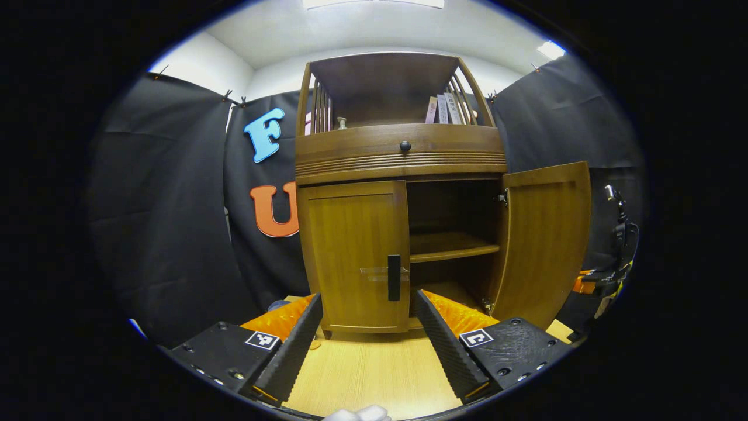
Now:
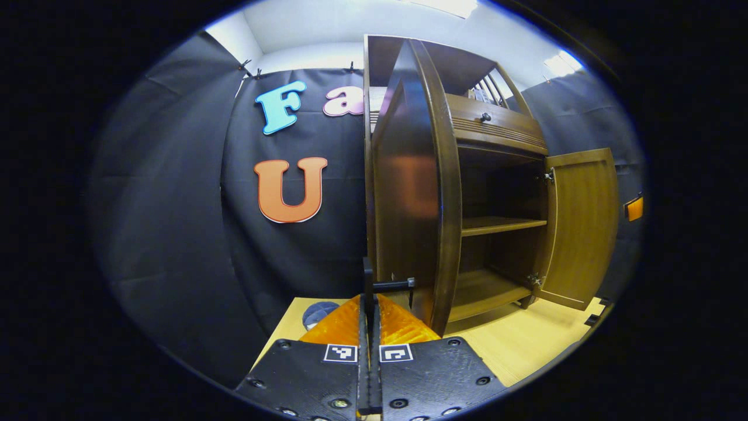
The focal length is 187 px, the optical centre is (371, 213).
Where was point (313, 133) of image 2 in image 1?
[294, 158]
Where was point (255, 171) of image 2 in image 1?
[250, 195]
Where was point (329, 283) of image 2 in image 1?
hidden
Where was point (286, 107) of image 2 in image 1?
[269, 136]
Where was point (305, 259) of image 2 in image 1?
[295, 265]
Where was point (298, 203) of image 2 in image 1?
[286, 220]
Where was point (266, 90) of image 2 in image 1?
[252, 119]
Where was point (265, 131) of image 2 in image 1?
[255, 159]
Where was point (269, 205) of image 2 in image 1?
[264, 223]
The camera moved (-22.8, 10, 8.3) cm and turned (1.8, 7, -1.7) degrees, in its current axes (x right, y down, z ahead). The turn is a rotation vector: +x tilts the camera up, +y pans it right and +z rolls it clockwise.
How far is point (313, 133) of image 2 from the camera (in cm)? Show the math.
In image 1: (294, 158)
Lens distortion: too large to triangulate
Estimated depth ≈ 70.8 cm
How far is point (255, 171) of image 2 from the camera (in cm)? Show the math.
In image 1: (250, 195)
Lens distortion: too large to triangulate
Estimated depth ≈ 65.7 cm
